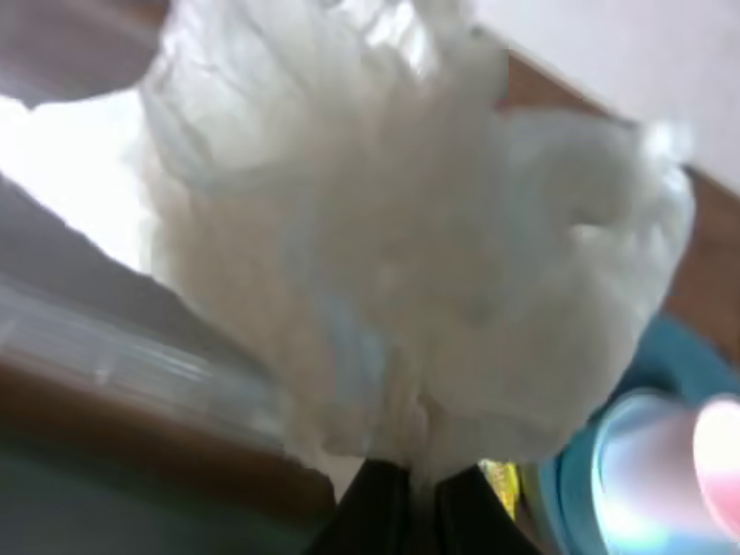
If you measured from the camera, would the point at column 13, row 298 or the point at column 657, row 330 be closer?
the point at column 13, row 298
If you measured from the camera, would the point at column 478, row 25 or the point at column 625, row 413 be closer?
the point at column 625, row 413
depth from camera for the point at column 602, row 494
10.6 inches
